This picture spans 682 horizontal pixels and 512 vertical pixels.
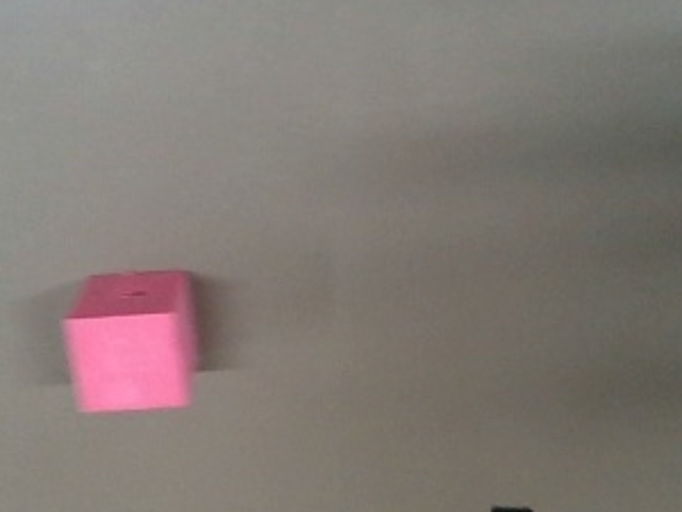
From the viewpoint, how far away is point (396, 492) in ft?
1.949

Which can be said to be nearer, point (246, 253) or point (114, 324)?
point (114, 324)

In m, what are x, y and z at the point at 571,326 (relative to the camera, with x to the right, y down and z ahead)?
(0.141, 0.043, 0.556)

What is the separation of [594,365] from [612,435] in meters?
0.055

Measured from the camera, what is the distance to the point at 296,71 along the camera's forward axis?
48.7 cm

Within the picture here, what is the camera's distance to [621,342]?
0.563m

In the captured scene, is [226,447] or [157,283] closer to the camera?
[157,283]

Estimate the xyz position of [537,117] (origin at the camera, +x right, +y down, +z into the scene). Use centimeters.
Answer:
(11.1, -7.9, 50.5)

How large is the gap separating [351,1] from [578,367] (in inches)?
10.59

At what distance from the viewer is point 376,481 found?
590mm

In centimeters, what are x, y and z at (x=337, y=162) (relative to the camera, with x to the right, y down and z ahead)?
(-0.3, -5.4, 50.8)

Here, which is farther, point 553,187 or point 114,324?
point 553,187

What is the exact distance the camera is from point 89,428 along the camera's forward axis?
56.2 cm

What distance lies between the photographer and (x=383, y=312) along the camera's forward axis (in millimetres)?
545

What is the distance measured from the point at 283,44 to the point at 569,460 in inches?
12.93

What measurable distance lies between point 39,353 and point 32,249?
70 millimetres

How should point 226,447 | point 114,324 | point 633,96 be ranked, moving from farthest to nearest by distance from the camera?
point 226,447 > point 633,96 > point 114,324

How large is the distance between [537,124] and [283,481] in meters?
0.281

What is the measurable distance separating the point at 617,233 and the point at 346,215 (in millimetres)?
162

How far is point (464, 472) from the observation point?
1.941 ft

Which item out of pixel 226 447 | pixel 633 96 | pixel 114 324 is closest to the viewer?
pixel 114 324

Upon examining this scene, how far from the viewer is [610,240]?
537mm

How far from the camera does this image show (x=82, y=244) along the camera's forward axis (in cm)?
51.6
